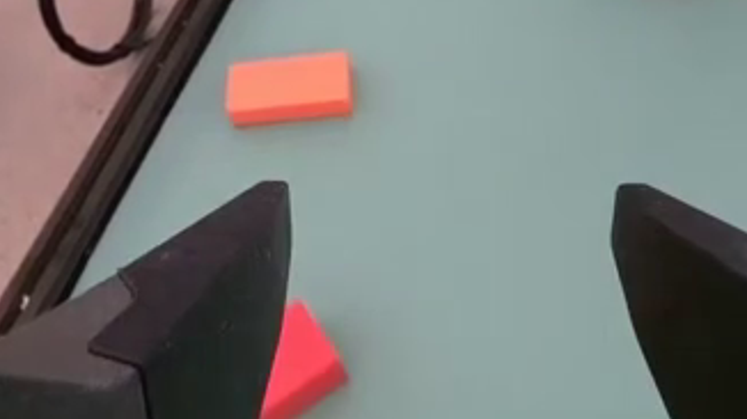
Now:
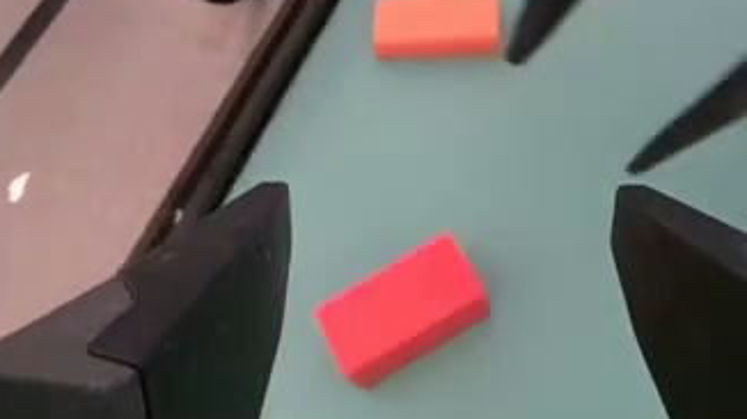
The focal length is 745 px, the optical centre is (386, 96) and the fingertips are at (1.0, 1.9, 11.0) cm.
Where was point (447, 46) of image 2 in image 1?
[301, 112]
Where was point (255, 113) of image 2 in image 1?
[108, 188]
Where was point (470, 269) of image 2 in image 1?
[324, 336]
